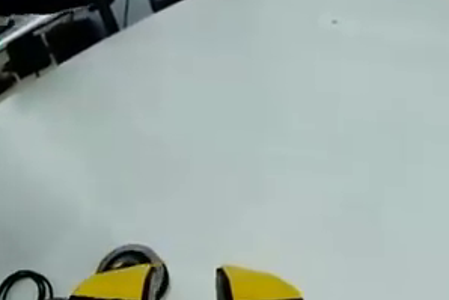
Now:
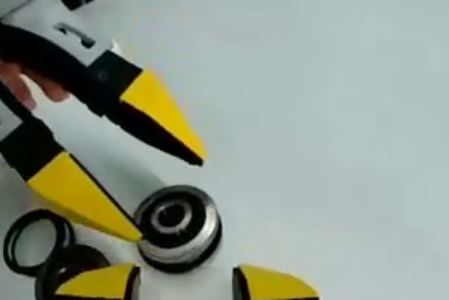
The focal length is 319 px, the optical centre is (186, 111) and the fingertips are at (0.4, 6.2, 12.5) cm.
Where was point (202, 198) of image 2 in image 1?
[150, 255]
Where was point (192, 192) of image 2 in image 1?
[142, 251]
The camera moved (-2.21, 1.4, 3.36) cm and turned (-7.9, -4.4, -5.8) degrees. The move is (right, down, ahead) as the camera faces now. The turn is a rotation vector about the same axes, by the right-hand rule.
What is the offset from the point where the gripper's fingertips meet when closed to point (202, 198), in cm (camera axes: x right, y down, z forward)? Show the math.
Same point in image 1: (150, 255)
Lens distortion: too large to triangulate
Estimated depth ≈ 14.8 cm
Right of the camera = (x - centre x) × depth / focal length = (202 - 186) × 14.8 / 319 = 0.7 cm
Down from the camera = (y - centre y) × depth / focal length = (198 - 111) × 14.8 / 319 = 4.0 cm
From the fingertips = (right, down, depth) - fingertips = (0.7, 4.0, 14.8) - (0.4, 6.2, 12.5) = (0.3, -2.2, 2.3) cm
Is that point where the fingertips would close? no
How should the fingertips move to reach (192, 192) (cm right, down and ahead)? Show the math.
Same point in image 1: (142, 251)
Lens distortion: too large to triangulate
Estimated depth ≈ 15.2 cm
Right of the camera = (x - centre x) × depth / focal length = (192 - 186) × 15.2 / 319 = 0.3 cm
Down from the camera = (y - centre y) × depth / focal length = (192 - 111) × 15.2 / 319 = 3.9 cm
From the fingertips = (right, down, depth) - fingertips = (0.3, 3.9, 15.2) - (0.4, 6.2, 12.5) = (-0.1, -2.3, 2.7) cm
Is that point where the fingertips would close? no
